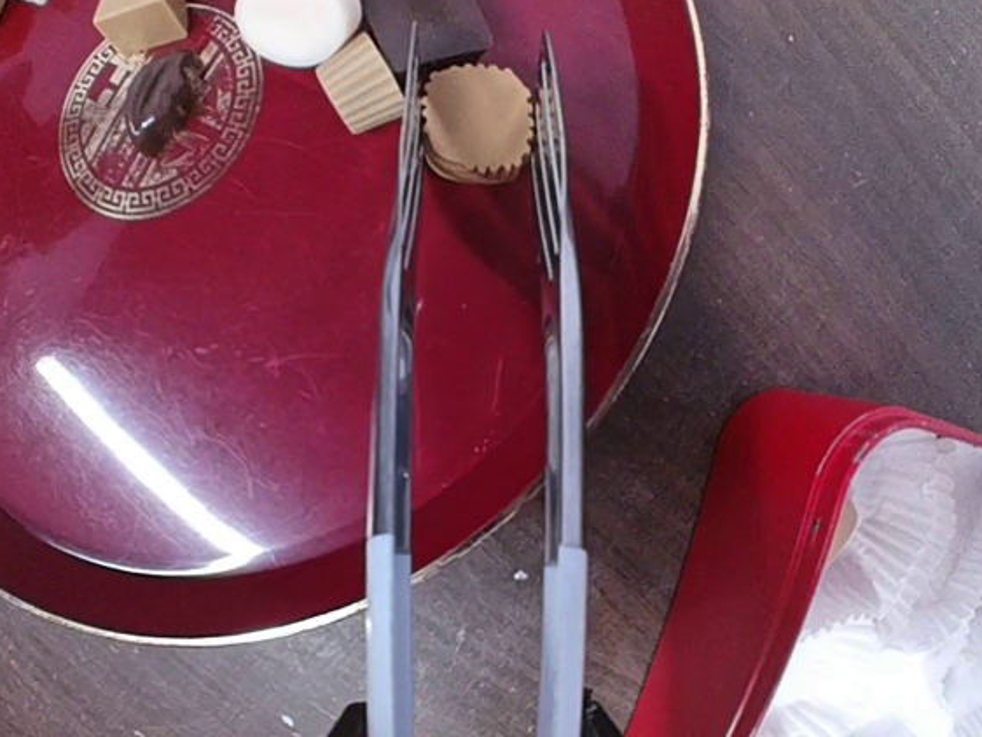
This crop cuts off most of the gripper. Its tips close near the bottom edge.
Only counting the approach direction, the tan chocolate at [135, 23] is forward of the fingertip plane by nine centimetres.
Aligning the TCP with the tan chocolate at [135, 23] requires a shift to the left.
